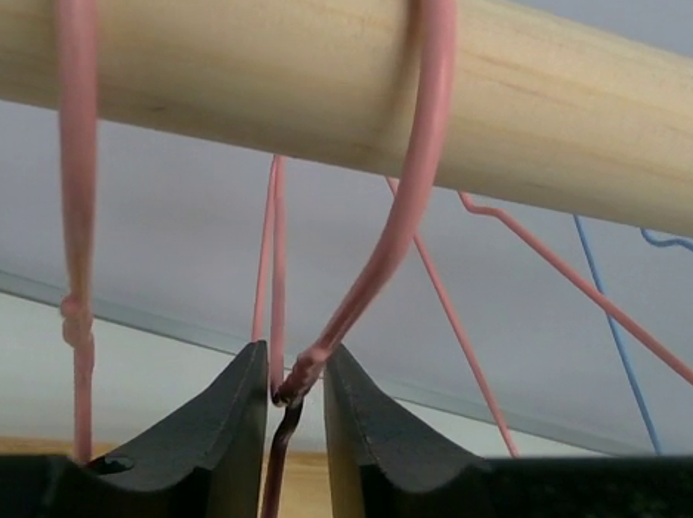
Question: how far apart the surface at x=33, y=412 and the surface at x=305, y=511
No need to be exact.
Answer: My estimate is 294 mm.

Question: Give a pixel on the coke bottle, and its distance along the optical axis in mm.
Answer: I can't spot any coke bottle.

